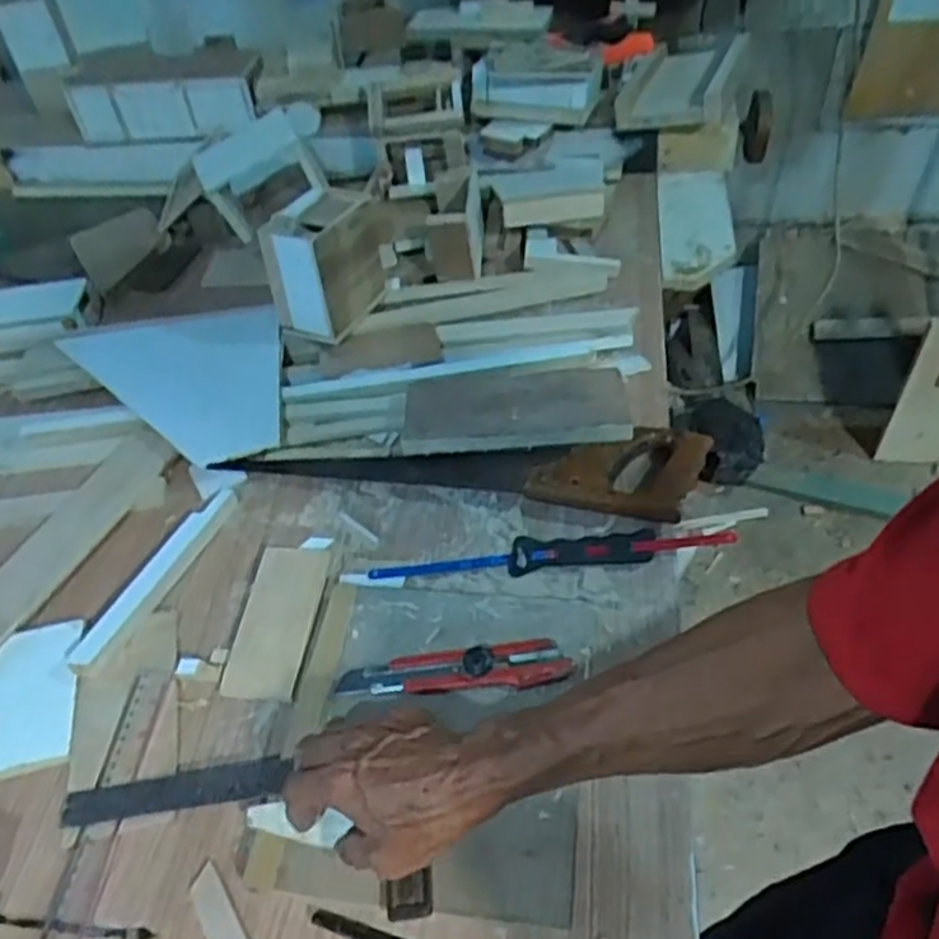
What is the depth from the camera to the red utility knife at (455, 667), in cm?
61.2
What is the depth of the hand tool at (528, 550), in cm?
69.3
